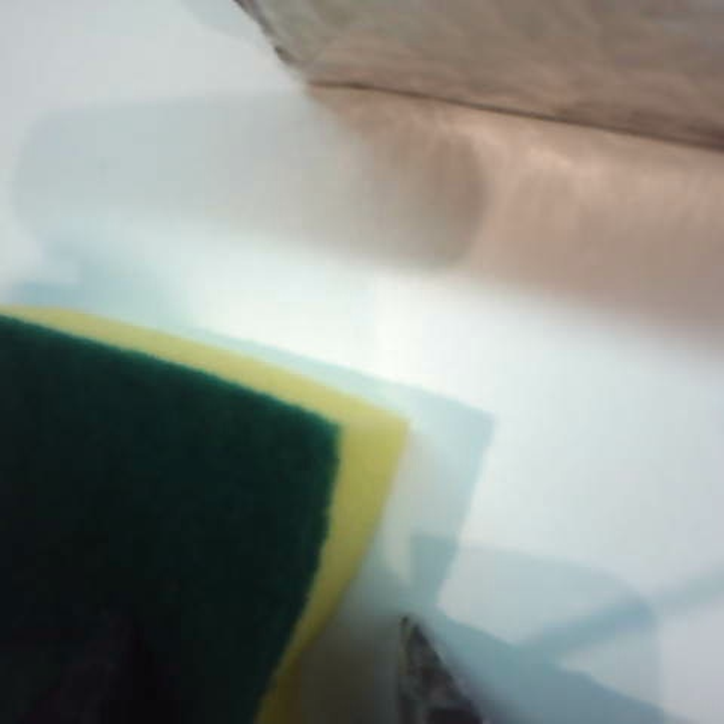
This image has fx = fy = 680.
**Please say whether the sponge at x=180, y=489 lies to the right of the robot's hand. Return a boolean.**
False

